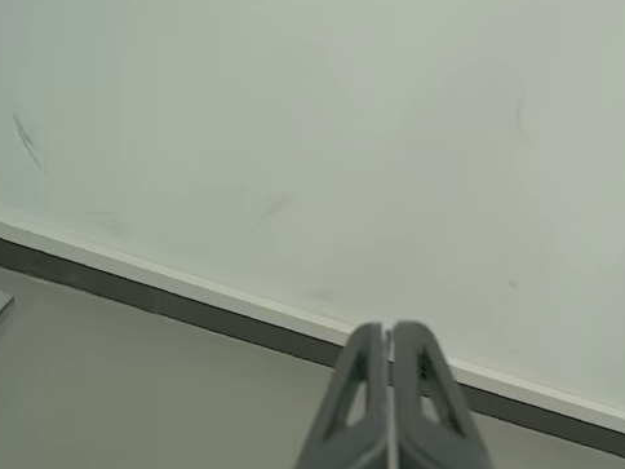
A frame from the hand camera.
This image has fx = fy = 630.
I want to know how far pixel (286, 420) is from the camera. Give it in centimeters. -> 69.5
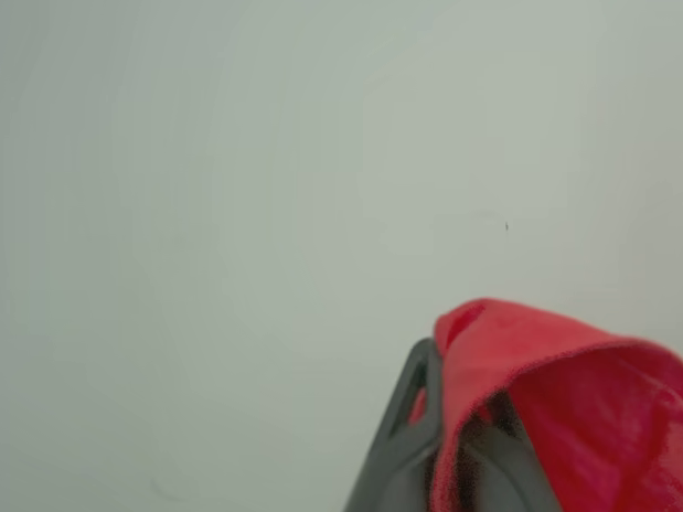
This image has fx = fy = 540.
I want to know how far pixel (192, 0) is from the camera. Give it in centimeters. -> 48.2
